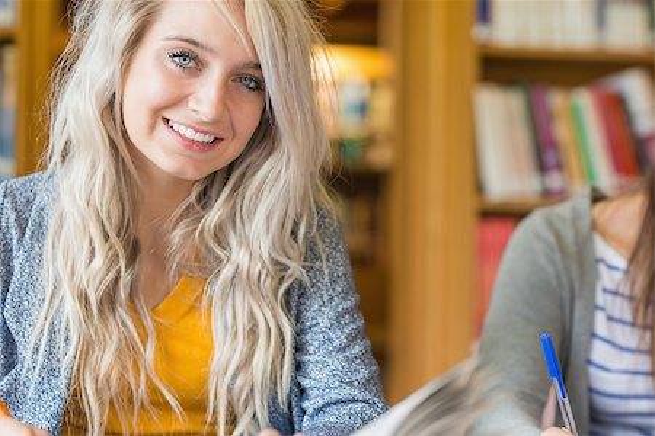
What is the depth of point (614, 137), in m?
2.836
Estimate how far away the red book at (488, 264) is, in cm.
282.4
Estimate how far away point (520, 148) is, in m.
2.793
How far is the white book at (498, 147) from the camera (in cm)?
279.5
